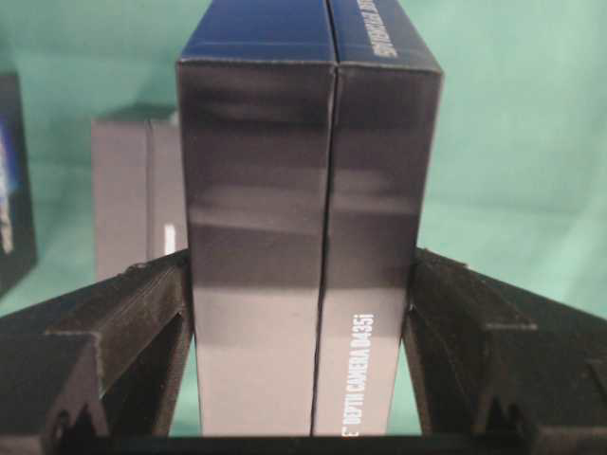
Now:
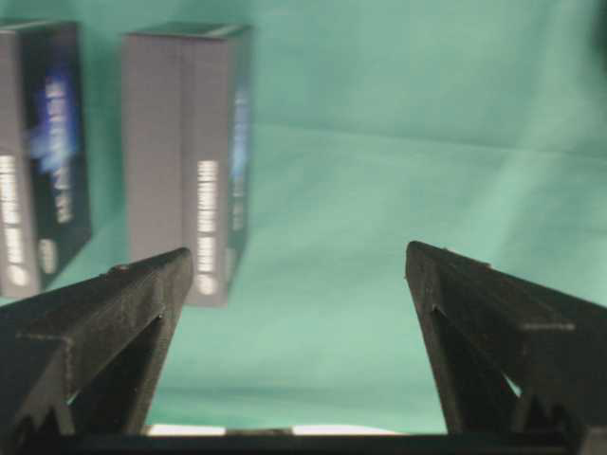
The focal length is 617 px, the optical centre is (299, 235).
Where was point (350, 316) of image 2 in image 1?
hidden
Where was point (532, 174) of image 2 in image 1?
[593, 238]
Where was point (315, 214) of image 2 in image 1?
hidden
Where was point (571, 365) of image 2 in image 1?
on the gripper
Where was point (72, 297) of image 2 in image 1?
on the gripper
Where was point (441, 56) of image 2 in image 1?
[520, 138]
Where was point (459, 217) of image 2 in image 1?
[530, 274]
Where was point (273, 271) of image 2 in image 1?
hidden
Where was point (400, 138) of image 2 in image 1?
[482, 207]
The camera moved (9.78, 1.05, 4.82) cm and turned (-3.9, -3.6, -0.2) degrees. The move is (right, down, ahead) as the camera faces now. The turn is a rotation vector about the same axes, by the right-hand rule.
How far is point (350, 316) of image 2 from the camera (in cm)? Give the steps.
In image 1: hidden, so can't triangulate
Depth ≈ 43.9 cm
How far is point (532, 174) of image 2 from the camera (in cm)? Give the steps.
In image 1: (593, 238)
Lens distortion: small
Without the rotation = (593, 238) rotated by (3.9, 3.6, 0.2) degrees = (643, 196)
Shift in x = 643 - 532 = 111 px
Pixels from centre = 643 - 299 = 344 px
Depth = (focal length × move right - pixels from centre × move ahead) / shift = (617 × 9.78 - 344 × 4.82) / 111 = (6034.26 - 1658.08) / 111 = 4376.18 / 111 = 39.4 cm
